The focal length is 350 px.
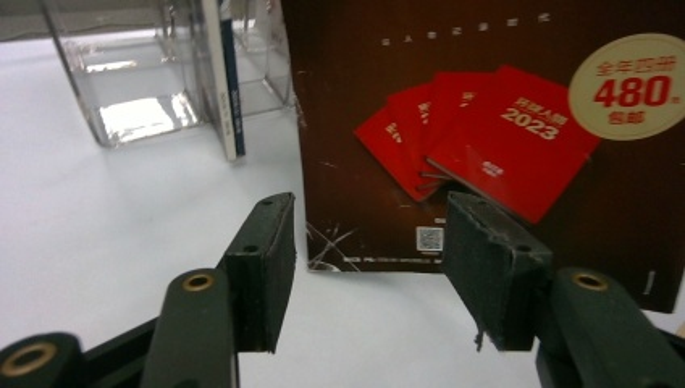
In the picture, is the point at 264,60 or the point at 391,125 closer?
the point at 391,125

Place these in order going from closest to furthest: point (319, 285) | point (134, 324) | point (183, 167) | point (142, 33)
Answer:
point (134, 324) < point (319, 285) < point (183, 167) < point (142, 33)

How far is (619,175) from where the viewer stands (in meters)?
0.176

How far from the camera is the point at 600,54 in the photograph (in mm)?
162

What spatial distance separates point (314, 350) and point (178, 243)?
115 mm

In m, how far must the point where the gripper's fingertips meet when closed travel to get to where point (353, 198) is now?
0.110

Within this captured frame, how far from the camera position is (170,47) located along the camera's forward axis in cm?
35.5

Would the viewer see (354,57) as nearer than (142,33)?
Yes

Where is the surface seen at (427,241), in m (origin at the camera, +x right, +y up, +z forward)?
(0.055, -0.030, 0.223)

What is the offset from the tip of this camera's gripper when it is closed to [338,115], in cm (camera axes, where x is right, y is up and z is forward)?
(-1.2, 5.3, 9.3)

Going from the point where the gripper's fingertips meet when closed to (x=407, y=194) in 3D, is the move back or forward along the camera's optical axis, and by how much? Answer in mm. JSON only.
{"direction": "forward", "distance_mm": 101}

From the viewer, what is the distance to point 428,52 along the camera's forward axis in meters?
0.184

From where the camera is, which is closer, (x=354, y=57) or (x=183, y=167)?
(x=354, y=57)

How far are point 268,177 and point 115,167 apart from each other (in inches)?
4.49

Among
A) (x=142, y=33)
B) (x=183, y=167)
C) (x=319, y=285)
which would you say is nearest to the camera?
(x=319, y=285)

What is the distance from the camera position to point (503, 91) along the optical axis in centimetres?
18.0

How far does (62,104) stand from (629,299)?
373 millimetres

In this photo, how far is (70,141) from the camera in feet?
0.876

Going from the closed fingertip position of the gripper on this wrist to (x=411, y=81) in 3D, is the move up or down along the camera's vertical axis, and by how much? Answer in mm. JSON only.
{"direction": "up", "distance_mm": 68}

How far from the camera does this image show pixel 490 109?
185 mm

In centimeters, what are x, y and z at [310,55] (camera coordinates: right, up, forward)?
(-1.6, 7.7, 19.5)

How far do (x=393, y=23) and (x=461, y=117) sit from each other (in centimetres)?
6.1

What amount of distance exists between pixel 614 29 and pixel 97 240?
0.309 metres

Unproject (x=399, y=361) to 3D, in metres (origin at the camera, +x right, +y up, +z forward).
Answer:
(0.038, -0.107, 0.224)

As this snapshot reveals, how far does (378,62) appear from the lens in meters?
0.191

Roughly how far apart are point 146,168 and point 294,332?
167mm

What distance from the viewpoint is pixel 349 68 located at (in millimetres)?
195
